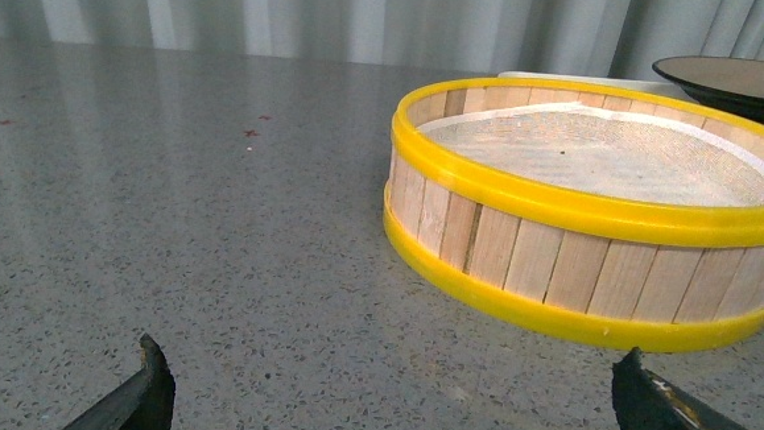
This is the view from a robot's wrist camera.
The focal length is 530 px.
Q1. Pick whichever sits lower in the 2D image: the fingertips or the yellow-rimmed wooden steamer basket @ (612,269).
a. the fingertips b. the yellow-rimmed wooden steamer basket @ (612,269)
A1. a

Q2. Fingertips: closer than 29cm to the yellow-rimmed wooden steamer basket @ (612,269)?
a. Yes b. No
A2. a

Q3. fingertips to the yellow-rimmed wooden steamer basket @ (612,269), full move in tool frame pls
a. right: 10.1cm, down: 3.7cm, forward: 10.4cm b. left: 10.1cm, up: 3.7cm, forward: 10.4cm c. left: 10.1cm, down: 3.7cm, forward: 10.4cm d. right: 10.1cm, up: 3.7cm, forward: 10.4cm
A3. a

